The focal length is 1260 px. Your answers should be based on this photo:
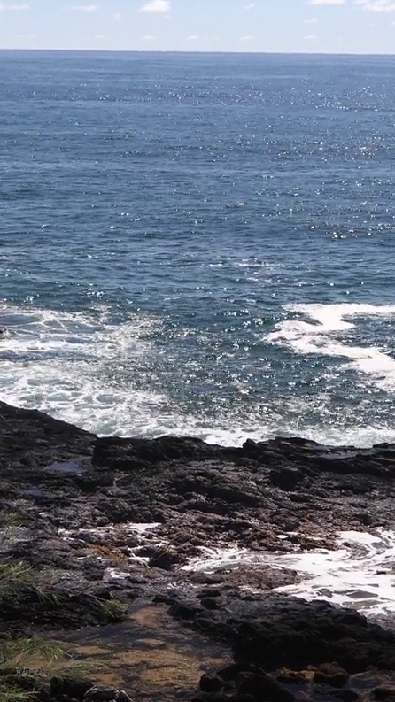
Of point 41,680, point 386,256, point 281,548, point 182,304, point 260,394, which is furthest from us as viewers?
point 386,256

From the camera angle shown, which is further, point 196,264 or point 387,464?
point 196,264

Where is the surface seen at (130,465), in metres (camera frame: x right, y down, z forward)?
(-1.66, 2.83, 31.17)

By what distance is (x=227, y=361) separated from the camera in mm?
44588

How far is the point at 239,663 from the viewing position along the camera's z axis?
69.9 ft

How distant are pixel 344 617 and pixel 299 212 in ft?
192

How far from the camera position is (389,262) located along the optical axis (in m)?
64.6

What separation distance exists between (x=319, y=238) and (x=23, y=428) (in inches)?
1550

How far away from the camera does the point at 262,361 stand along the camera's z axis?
4471 centimetres

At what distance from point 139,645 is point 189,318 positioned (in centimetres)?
2912

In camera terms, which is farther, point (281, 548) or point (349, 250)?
point (349, 250)

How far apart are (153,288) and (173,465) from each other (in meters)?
25.9

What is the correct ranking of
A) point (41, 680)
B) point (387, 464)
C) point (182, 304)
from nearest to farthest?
point (41, 680), point (387, 464), point (182, 304)

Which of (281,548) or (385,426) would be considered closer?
(281,548)

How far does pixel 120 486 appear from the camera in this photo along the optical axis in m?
30.1

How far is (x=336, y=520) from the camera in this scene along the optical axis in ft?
95.0

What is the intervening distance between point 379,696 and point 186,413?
18652 millimetres

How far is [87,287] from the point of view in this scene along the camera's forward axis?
56.2 metres

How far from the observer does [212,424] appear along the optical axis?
37654mm

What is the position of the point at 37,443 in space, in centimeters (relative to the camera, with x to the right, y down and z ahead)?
(-417, 243, 3286)

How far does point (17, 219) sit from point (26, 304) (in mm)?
21816

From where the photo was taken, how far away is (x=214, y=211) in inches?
3110

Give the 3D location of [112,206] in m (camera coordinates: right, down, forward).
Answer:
(-5.30, -9.03, 79.84)
